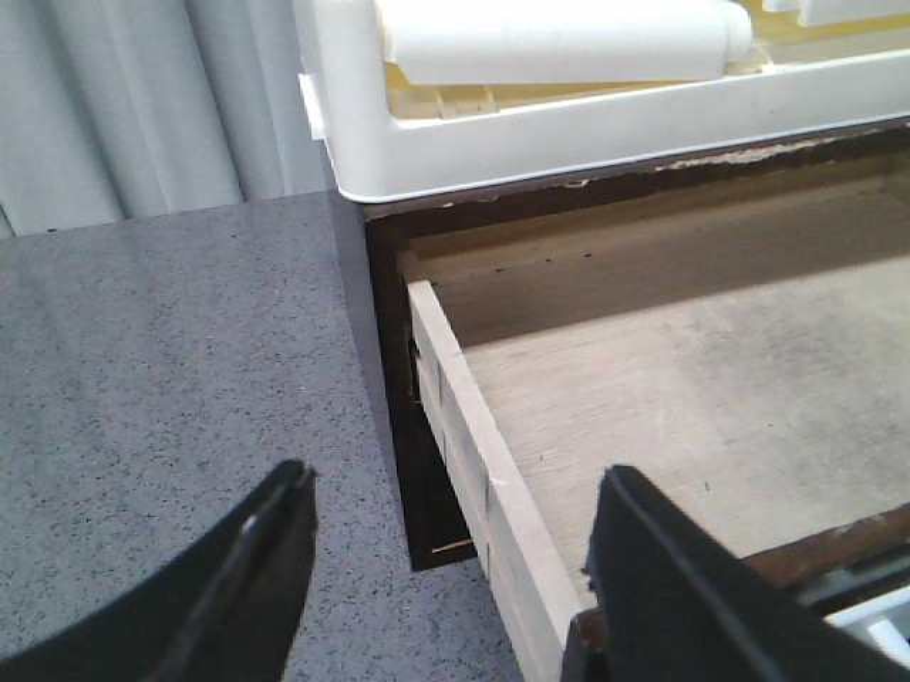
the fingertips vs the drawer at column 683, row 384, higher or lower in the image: lower
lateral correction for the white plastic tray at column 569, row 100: right
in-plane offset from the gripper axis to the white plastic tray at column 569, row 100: right: 46 millimetres, then up: 54 millimetres
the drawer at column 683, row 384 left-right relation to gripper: right
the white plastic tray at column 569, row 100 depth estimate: 264 millimetres
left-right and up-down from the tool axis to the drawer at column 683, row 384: right: 101 millimetres, then down: 64 millimetres
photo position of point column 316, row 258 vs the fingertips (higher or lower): higher
